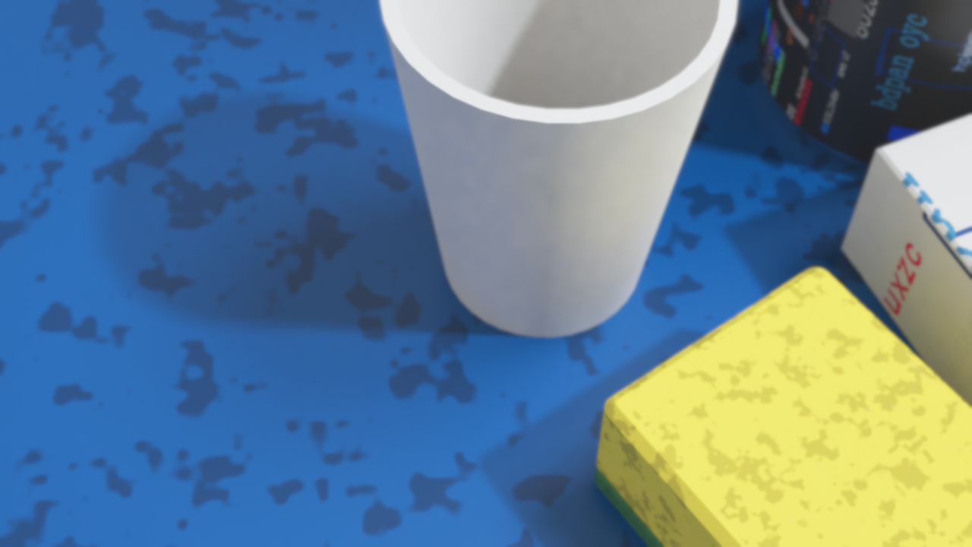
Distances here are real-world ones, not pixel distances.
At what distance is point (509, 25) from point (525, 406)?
0.08 meters

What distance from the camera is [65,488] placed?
0.953 ft

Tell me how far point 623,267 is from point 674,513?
0.06 meters

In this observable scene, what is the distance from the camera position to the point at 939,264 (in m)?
0.29

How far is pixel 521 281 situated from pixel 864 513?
8.3 cm

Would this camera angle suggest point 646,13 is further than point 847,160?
No

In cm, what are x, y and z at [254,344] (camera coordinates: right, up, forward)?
(-5.1, -1.6, 31.1)

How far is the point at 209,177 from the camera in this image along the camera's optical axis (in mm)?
338

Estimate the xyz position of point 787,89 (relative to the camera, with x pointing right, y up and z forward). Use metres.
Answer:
(0.073, 0.044, 0.339)

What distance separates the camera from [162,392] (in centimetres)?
30.4

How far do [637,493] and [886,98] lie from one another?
11.1 centimetres

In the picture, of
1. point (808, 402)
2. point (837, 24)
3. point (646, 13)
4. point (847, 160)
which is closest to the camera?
point (808, 402)

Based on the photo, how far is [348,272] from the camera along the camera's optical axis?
1.057 ft

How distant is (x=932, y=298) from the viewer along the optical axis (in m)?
0.30

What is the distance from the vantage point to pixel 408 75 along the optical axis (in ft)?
0.83

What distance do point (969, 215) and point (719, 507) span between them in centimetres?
8.4

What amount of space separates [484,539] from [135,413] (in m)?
0.08

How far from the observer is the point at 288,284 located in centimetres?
32.0

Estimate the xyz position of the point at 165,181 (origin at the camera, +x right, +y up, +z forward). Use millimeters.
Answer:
(-77, 22, 338)

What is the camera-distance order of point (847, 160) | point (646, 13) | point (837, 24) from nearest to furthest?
point (646, 13) → point (837, 24) → point (847, 160)

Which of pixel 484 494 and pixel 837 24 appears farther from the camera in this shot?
pixel 837 24

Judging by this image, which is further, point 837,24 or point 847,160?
point 847,160

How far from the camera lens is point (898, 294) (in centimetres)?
30.8
